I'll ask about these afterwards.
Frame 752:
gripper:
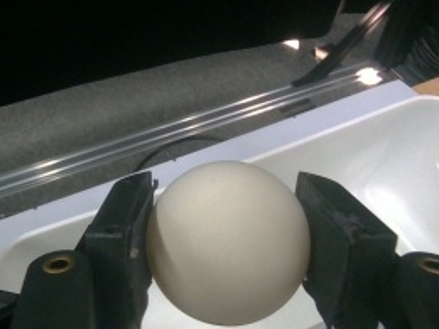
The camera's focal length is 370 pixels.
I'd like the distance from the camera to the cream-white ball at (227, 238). 7.9 cm
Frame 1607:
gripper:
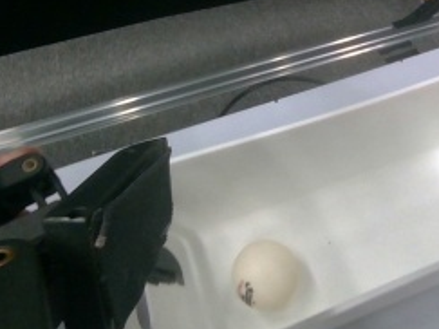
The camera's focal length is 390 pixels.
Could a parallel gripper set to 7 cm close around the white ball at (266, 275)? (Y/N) Y
